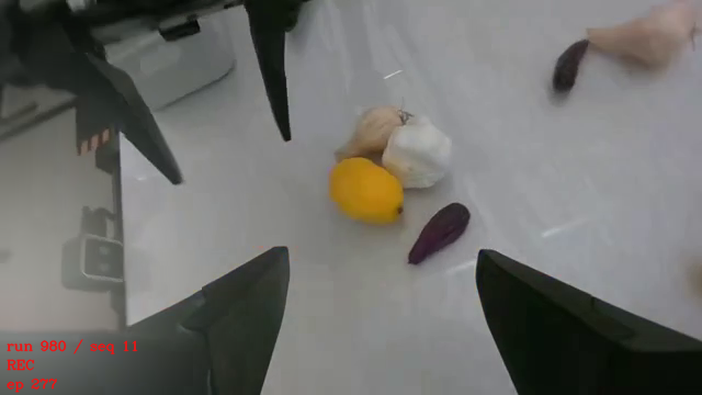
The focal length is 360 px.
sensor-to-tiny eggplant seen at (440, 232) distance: 27.1 cm
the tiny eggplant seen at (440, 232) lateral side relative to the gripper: right
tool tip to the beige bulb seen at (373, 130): 20.7 cm
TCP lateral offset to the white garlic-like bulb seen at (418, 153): right: 4.0 cm
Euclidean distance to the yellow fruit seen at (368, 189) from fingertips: 16.3 cm
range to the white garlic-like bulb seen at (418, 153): 27.2 cm
